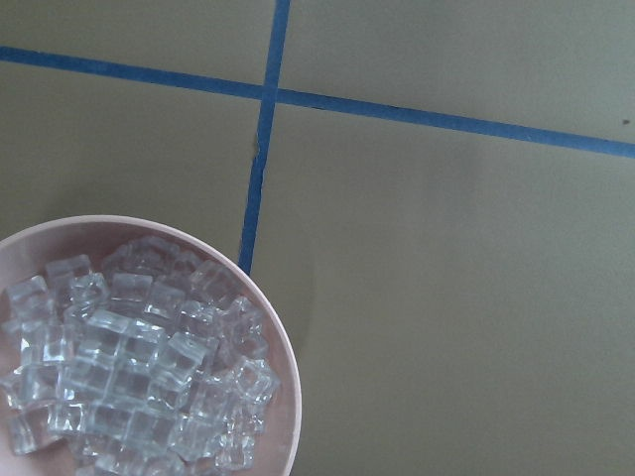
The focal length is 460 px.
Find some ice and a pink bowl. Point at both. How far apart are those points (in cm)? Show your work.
Ice: at (27, 425), depth ~ 28.2 cm
Pink bowl: at (93, 235), depth ~ 26.3 cm
Difference in the image plane ~ 12.8 cm
Depth difference = 28.2 - 26.3 = 1.9 cm
Straight-line distance = sqrt(difference in the image plane**2 + depth difference**2) = sqrt(12.8**2 + 1.9**2) = 12.9 cm
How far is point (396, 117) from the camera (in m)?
0.333
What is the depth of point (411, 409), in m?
0.343
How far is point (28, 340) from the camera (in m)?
0.271
